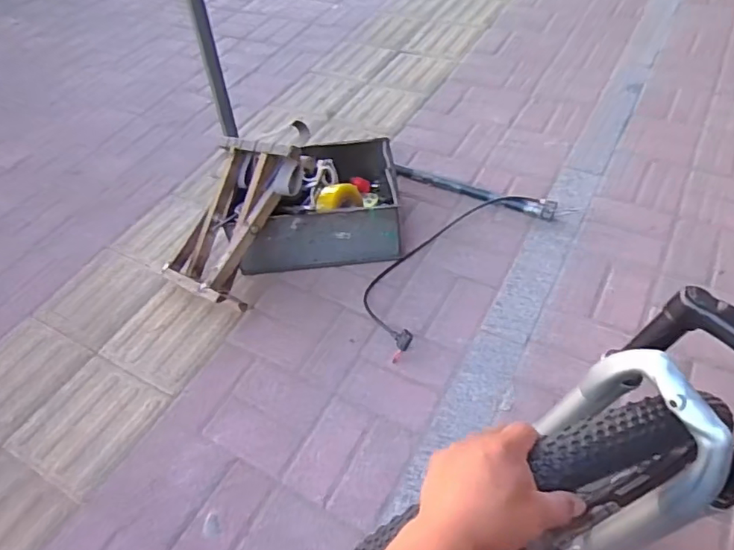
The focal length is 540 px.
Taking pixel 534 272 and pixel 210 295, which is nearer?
pixel 210 295

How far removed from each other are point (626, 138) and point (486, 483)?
1336 millimetres

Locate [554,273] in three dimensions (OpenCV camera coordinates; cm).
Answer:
(42.6, -0.3, 121.7)

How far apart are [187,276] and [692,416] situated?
99.3 cm

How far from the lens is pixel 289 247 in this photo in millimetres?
1223

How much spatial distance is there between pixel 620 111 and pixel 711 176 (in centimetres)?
32.7

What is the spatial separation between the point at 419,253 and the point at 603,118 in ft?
2.39

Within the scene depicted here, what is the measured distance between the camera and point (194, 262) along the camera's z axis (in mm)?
1221

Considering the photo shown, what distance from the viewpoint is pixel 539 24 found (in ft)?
6.12

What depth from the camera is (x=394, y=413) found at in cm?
105.9

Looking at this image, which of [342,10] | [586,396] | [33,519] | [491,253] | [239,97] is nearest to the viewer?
[586,396]

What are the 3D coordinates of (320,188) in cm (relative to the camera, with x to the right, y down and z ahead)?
(-10.6, -19.8, 121.7)

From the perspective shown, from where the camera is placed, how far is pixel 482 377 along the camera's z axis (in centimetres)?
108.6

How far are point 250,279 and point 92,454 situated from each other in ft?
1.61

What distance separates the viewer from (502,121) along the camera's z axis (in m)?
1.56

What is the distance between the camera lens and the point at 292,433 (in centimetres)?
105.1

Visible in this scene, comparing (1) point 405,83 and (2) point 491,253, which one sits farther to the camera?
(1) point 405,83

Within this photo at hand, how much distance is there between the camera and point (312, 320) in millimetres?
1214

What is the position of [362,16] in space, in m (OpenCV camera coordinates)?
(-0.015, -0.967, 1.996)

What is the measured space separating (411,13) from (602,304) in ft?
4.57

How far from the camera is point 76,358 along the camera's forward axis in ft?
4.09

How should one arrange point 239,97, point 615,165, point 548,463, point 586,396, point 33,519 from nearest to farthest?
point 548,463
point 586,396
point 33,519
point 615,165
point 239,97

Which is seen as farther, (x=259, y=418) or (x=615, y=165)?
(x=615, y=165)
